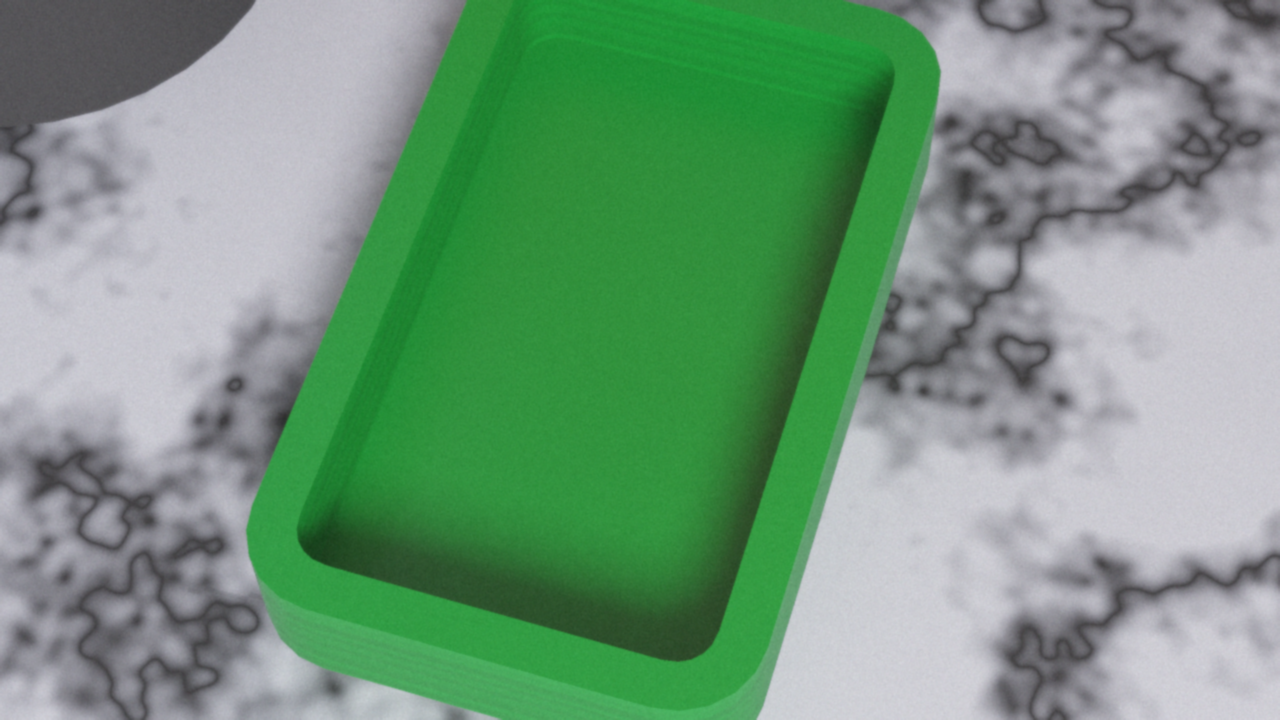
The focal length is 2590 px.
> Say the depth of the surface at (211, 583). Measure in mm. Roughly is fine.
373 mm
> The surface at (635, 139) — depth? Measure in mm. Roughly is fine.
407 mm
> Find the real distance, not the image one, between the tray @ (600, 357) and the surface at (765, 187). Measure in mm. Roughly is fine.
40 mm
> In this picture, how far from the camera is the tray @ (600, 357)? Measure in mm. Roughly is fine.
387 mm
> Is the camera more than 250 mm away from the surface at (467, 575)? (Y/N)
Y
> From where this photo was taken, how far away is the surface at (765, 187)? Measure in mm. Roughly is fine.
402 mm
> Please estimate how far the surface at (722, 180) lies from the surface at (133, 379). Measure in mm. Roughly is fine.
95 mm
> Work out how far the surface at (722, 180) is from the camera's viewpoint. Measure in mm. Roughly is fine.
403 mm
